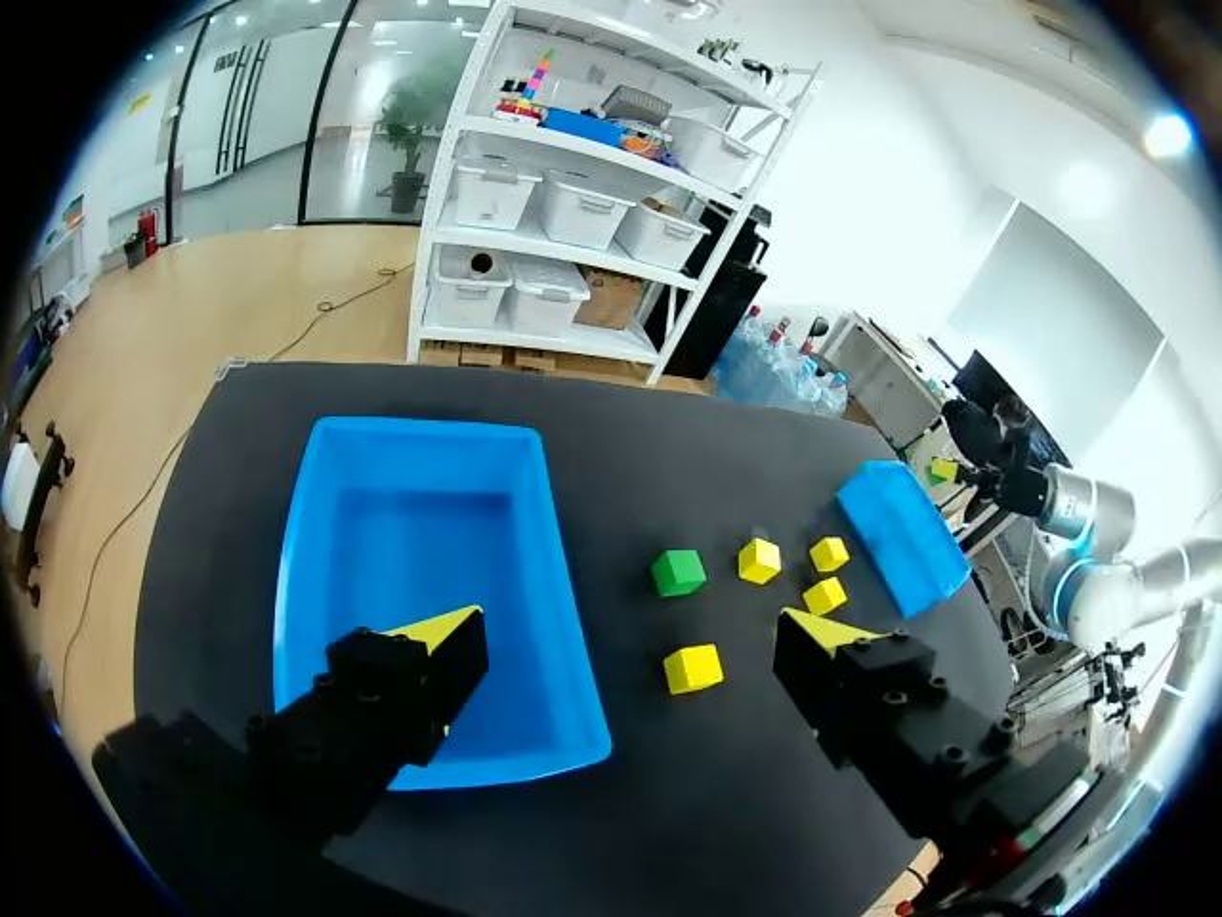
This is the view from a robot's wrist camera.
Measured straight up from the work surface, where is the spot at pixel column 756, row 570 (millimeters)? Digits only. 16
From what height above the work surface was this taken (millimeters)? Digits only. 273
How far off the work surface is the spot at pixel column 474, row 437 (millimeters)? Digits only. 65
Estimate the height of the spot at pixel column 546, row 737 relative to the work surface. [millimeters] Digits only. 0
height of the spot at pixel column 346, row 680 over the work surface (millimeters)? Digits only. 185
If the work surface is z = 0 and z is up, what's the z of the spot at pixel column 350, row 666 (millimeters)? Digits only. 189
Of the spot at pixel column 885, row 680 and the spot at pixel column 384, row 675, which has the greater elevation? spot at pixel column 885, row 680
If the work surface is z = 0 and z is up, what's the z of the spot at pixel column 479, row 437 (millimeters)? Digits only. 65
